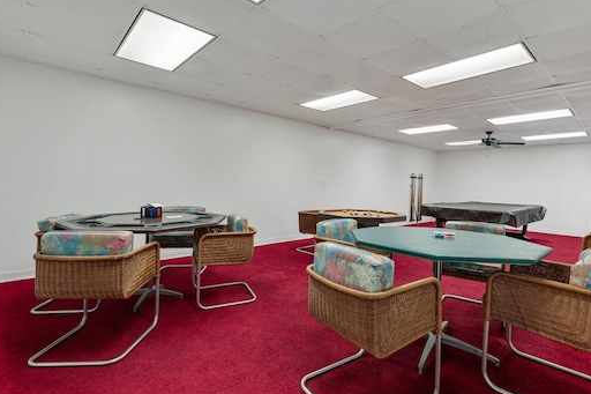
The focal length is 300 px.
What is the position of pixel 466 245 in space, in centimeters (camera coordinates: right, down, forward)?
(117, 33, 197)

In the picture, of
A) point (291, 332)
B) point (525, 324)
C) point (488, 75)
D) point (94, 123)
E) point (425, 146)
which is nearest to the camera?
point (525, 324)

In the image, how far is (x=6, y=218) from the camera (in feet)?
12.5

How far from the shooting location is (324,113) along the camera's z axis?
5.92m

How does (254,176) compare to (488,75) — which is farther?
(254,176)

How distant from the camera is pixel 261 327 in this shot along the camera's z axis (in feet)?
8.59

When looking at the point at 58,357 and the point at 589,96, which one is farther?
the point at 589,96

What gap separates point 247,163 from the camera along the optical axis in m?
5.83

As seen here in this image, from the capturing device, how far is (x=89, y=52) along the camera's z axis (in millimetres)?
3461

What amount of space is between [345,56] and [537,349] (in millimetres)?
3172

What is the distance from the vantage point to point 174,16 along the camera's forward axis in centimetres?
266

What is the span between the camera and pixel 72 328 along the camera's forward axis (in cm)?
260

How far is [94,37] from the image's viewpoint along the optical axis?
311 centimetres

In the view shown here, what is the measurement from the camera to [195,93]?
486cm

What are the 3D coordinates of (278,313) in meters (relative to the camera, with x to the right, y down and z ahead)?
(-0.14, 1.09, 2.88)

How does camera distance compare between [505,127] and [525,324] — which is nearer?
[525,324]

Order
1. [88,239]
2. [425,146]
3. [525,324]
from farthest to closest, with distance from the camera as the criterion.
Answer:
1. [425,146]
2. [88,239]
3. [525,324]

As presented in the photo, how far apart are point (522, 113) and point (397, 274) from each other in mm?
3907

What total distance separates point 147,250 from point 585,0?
150 inches

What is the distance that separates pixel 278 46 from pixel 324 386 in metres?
3.01

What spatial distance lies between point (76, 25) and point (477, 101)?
17.1ft

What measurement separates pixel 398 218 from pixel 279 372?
328 cm

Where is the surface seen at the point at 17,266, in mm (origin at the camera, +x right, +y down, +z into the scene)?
(-3317, 823, 3898)
